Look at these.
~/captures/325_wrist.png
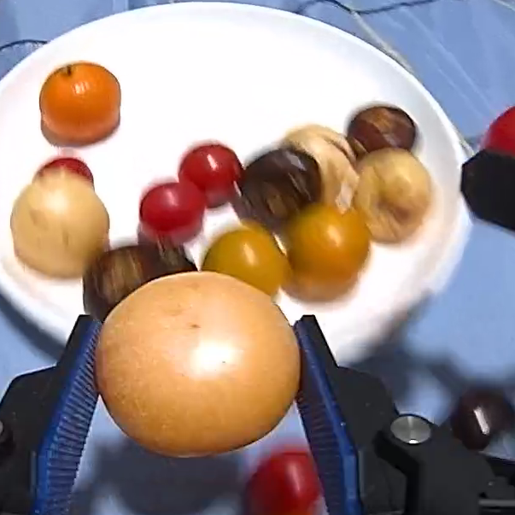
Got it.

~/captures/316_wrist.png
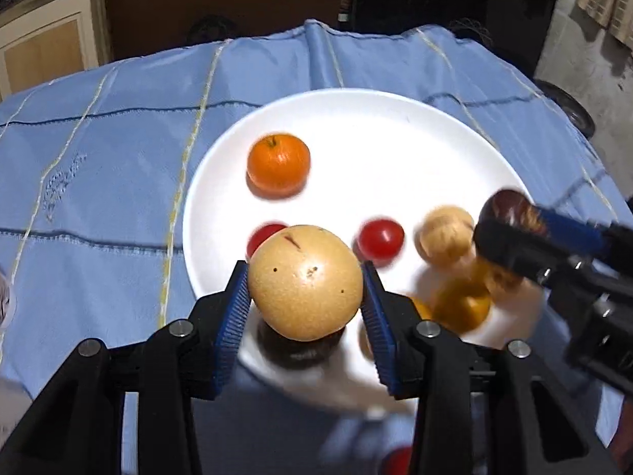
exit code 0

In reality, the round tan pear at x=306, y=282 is 39 millimeters wide.
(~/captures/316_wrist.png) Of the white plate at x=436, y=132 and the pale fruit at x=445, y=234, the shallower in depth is the pale fruit.
